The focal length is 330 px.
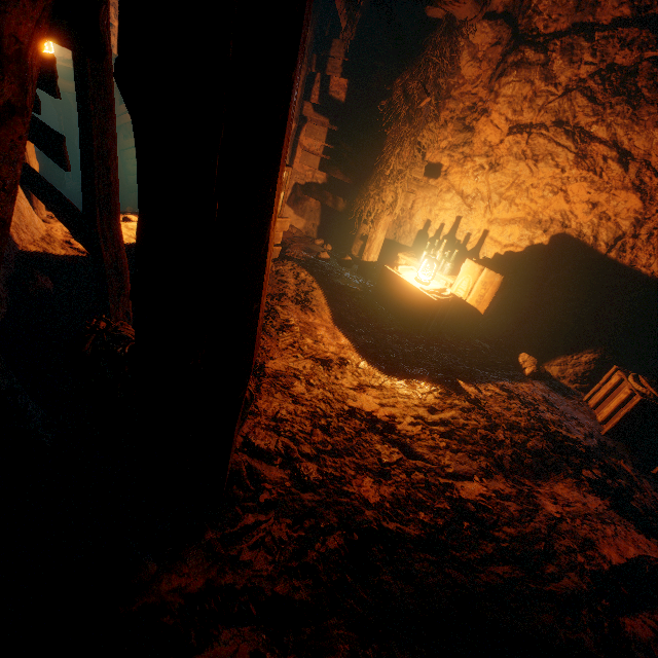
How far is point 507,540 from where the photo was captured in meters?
2.30

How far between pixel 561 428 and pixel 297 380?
289 cm

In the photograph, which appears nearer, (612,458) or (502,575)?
(502,575)

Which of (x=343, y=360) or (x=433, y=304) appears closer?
(x=343, y=360)

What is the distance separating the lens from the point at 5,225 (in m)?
1.46

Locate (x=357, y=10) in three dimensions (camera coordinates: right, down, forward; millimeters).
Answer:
(408, -4594, 4750)

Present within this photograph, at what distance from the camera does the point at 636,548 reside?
8.14 feet

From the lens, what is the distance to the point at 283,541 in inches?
81.0

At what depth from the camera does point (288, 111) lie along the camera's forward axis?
1031mm

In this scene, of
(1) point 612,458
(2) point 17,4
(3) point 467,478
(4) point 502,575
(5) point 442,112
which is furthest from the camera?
(5) point 442,112

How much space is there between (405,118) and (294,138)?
256 cm

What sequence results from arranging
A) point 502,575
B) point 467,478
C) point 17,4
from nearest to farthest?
point 17,4 → point 502,575 → point 467,478

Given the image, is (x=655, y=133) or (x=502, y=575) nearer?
(x=502, y=575)

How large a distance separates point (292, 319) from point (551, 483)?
124 inches

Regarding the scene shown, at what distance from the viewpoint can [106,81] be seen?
7.06 feet

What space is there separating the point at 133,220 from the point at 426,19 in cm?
494

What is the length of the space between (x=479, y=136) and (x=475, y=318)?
101 inches

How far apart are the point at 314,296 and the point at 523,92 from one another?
3764 mm

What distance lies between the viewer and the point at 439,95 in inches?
192

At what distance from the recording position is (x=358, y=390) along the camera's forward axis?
3.46 m

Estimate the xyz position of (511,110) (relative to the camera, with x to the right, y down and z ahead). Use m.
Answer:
(2.41, -2.89, 4.35)

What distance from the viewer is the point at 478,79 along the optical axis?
4555 mm

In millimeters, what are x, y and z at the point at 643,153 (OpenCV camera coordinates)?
(3610, -2015, 3781)
